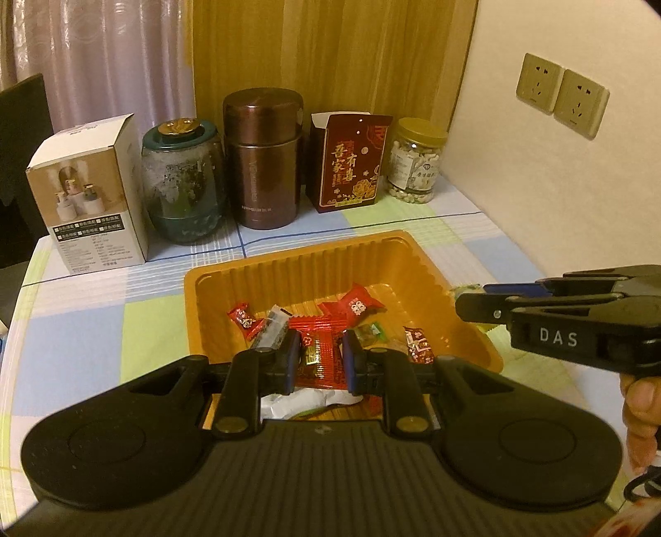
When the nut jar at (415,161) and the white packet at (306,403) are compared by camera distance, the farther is the nut jar.
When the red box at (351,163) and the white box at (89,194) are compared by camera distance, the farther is the red box.
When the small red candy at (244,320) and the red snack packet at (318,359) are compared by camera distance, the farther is the small red candy.
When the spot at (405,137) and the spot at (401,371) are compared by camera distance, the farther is the spot at (405,137).
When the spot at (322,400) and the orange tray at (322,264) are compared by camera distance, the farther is the orange tray at (322,264).
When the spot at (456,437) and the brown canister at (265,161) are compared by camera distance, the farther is the brown canister at (265,161).
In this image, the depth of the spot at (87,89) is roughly eighty-one centimetres.
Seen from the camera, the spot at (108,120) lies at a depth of thirty-one centimetres.
